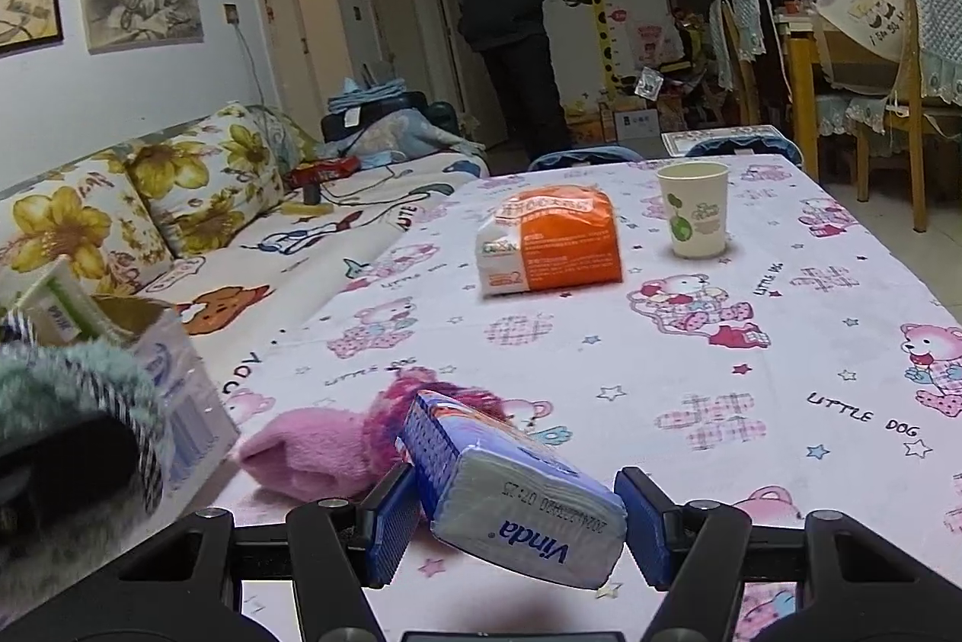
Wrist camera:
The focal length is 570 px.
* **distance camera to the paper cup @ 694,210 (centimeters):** 43.7
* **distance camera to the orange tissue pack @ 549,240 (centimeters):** 42.2
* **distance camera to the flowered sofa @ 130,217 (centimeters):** 100.8
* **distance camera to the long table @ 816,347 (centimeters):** 30.6
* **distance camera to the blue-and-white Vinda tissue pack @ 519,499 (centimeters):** 10.6
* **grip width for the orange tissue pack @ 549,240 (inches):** 4.3
